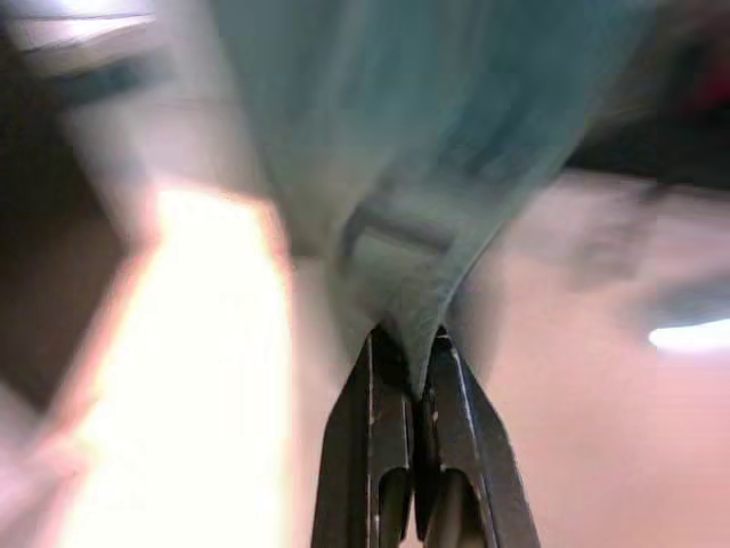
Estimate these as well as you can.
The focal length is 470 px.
The range from the camera to point 402,329 is 8.6 centimetres.
Point 374,368 lies at roughly 7.8 centimetres from the camera.
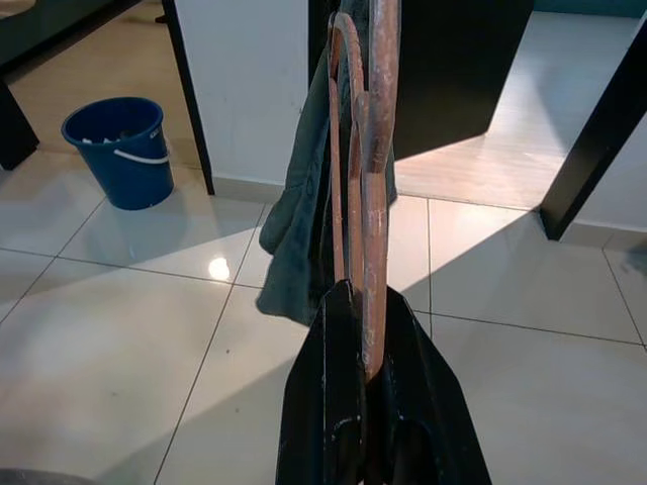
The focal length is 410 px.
The range from the camera to point 62,423 is 87.0 centimetres.
Point 72,301 lies at roughly 105.9 centimetres from the camera.
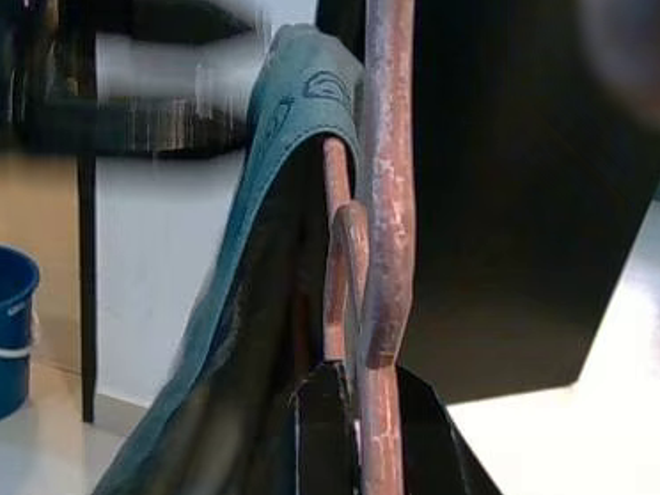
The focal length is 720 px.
The range from the camera to point 149,123 is 21.9 centimetres.
Point 462,494 lies at roughly 7.2 centimetres from the camera.
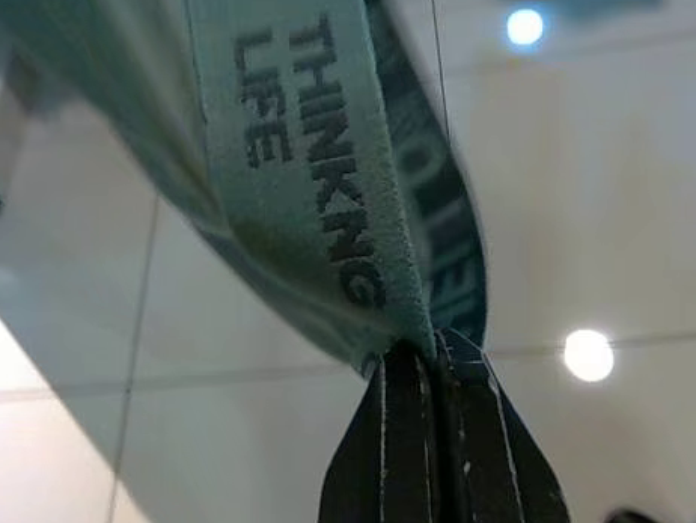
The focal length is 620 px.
The range from the camera to point 238,177 is 11.6 centimetres.
Point 187,82 lies at roughly 12.1 centimetres from the camera.
